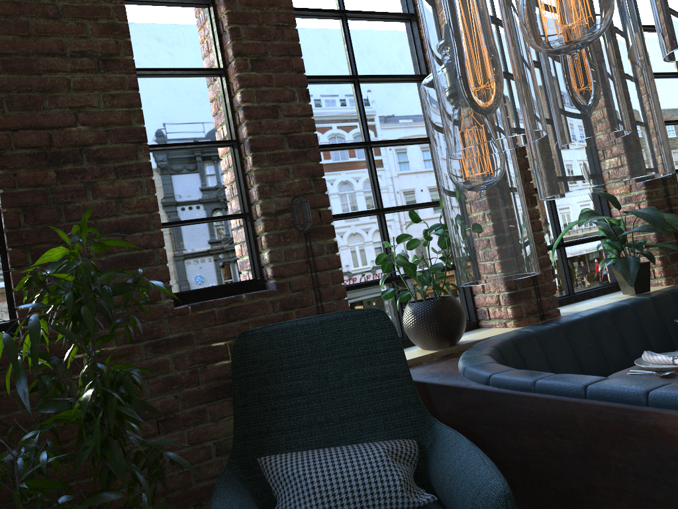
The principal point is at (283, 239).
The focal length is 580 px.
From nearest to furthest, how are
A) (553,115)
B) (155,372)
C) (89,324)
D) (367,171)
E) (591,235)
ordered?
(553,115)
(89,324)
(155,372)
(367,171)
(591,235)

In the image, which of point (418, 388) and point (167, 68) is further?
point (167, 68)

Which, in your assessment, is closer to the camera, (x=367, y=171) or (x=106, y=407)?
(x=106, y=407)

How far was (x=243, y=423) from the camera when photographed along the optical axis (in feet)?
6.60

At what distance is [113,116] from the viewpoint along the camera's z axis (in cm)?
212

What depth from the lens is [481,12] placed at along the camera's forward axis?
474mm

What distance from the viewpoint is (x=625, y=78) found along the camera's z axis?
344 mm

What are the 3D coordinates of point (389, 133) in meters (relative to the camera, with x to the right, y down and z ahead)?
(0.54, -0.54, 3.00)

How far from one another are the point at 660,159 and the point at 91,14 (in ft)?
7.08

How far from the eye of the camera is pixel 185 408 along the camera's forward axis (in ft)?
6.82

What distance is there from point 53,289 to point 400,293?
1687 millimetres

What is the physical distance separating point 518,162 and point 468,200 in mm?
2628

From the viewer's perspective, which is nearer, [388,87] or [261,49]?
[261,49]

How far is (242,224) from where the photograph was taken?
2429 millimetres

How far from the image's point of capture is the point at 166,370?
81.5 inches

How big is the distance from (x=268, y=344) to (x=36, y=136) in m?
1.08

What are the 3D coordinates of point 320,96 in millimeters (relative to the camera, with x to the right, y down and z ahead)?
(180, -700, 2857)

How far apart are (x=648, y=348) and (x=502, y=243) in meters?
2.83

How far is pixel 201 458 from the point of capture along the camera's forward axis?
208 centimetres

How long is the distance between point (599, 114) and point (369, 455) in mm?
1662

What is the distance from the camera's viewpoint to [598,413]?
151 centimetres

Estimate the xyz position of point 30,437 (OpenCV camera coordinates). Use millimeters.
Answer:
(-692, 540, 1596)

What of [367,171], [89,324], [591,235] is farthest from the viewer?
[591,235]
